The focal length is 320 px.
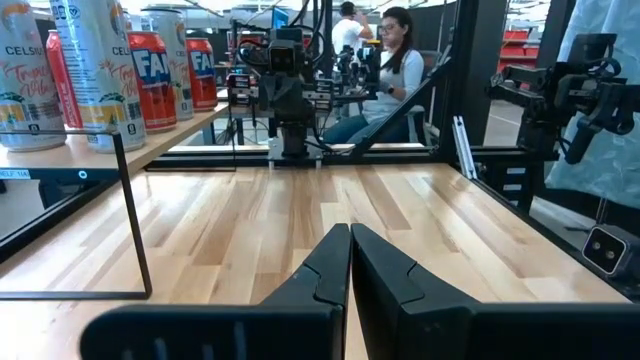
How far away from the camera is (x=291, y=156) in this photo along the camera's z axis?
0.754m

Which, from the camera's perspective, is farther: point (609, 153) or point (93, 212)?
point (609, 153)

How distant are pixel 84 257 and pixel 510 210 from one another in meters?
0.645

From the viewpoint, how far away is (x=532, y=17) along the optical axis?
4222 mm

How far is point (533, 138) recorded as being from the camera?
0.803m

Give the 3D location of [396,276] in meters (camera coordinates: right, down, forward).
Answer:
(0.016, 0.020, 0.068)

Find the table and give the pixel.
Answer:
(329, 222)

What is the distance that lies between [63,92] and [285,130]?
41.2 centimetres

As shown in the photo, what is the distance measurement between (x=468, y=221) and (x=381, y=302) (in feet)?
1.608

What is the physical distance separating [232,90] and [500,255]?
48.5 cm

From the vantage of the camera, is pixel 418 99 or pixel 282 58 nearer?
pixel 282 58

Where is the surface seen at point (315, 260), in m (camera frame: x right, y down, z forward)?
(-0.002, 0.018, 0.077)

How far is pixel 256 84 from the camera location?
0.566 m

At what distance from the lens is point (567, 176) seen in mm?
2304

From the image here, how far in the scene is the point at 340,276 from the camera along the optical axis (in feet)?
0.225

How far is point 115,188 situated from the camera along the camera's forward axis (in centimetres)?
63.2

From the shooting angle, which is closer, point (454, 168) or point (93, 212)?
point (93, 212)

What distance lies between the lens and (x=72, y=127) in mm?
417
